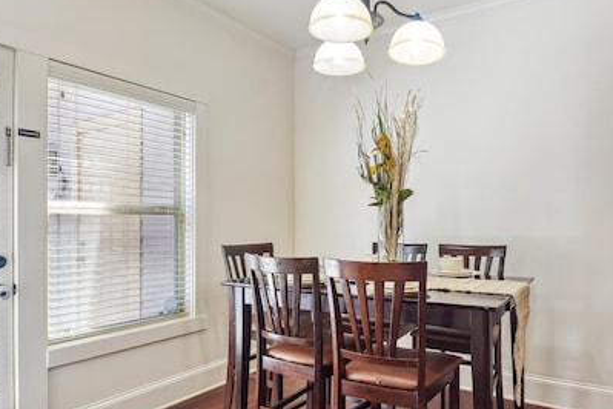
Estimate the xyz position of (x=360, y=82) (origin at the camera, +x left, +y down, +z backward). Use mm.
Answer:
(-472, -1011, -3734)

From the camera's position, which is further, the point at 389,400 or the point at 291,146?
the point at 291,146

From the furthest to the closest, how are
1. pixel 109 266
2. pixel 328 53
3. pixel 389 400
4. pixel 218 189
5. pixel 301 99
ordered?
pixel 301 99 > pixel 218 189 > pixel 109 266 > pixel 328 53 > pixel 389 400

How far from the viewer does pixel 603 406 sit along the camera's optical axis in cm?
245

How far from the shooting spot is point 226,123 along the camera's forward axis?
11.7 ft

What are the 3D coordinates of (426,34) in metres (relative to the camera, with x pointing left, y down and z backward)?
(-0.55, -0.76, -2.00)

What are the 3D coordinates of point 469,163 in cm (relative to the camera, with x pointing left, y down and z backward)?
(-119, -29, -310)

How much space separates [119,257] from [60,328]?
19.7 inches

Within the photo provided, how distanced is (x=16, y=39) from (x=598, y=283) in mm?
3504

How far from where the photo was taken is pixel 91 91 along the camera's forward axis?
2829 millimetres

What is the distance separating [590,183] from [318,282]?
1.99 metres

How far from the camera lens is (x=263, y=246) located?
3249mm

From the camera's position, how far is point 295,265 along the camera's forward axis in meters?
1.80

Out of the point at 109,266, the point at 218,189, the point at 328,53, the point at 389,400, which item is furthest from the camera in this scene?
the point at 218,189

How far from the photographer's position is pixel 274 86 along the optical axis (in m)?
3.99

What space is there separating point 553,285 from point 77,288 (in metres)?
2.92

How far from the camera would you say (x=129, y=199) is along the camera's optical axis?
9.72 ft

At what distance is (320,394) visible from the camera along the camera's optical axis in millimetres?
1777

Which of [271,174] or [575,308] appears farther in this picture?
[271,174]

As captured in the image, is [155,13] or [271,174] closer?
[155,13]

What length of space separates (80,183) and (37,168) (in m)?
0.25

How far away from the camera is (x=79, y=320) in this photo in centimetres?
270

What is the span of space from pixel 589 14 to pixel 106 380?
3720mm
